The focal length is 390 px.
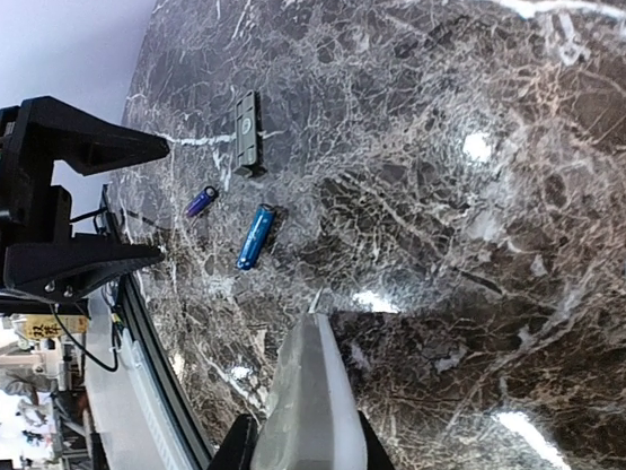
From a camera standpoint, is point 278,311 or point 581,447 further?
point 278,311

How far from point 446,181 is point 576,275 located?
0.197 feet

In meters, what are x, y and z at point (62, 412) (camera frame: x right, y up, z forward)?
(-2.171, -1.562, 2.635)

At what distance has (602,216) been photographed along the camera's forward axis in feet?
0.310

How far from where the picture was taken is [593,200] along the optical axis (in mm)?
97

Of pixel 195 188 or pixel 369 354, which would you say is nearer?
pixel 369 354

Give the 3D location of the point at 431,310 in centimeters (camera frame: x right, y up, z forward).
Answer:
(4.5, -2.9, 14.1)

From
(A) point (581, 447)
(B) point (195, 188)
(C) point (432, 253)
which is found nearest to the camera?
(A) point (581, 447)

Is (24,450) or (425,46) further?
(24,450)

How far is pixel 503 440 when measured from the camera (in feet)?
0.364

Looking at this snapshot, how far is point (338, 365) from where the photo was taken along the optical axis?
10.0 centimetres

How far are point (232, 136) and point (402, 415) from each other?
0.708 feet

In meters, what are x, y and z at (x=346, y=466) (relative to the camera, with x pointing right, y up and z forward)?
(0.006, -0.039, 0.057)

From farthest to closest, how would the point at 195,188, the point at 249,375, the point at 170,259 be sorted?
the point at 170,259 → the point at 195,188 → the point at 249,375

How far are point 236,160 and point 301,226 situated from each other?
8.6cm

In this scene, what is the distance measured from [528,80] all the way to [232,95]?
22.1 cm

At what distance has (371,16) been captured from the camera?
6.79 inches

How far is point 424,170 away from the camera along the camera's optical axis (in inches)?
5.81

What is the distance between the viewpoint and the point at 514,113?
0.118 m

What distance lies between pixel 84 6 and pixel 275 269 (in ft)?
2.128

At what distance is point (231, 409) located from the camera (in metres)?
0.250

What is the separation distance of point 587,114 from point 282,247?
0.164 metres

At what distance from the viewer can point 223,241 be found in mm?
270
